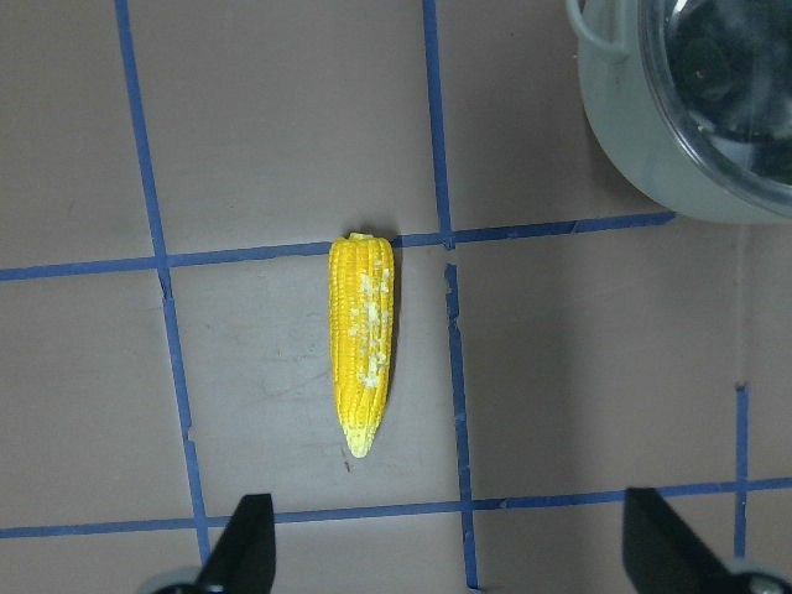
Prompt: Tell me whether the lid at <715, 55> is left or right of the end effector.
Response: I'm going with right.

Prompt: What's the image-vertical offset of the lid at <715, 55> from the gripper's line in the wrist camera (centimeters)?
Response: 20.2 cm up.

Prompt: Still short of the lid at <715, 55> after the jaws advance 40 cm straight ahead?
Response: no

